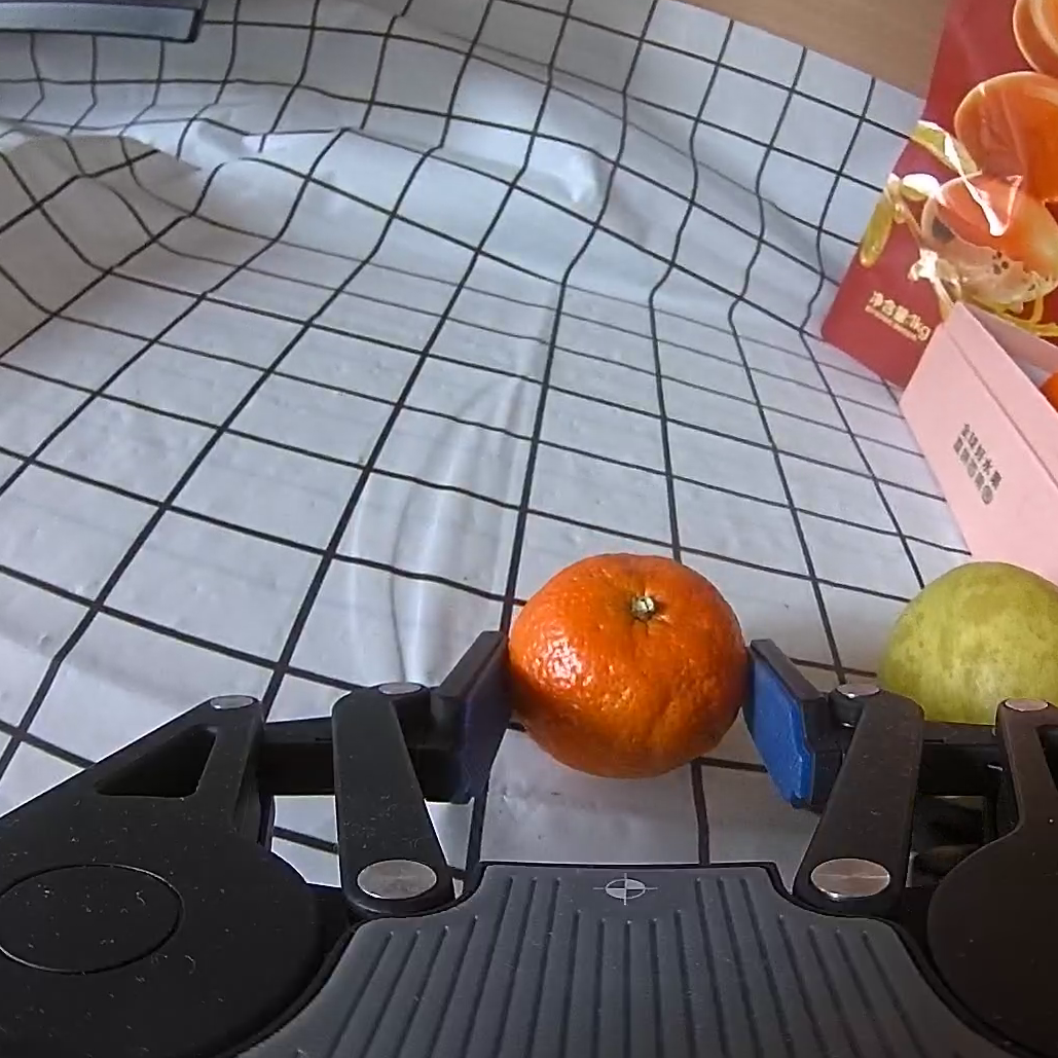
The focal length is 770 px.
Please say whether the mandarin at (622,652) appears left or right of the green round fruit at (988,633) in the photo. left
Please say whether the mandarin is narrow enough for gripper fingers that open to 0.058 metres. yes
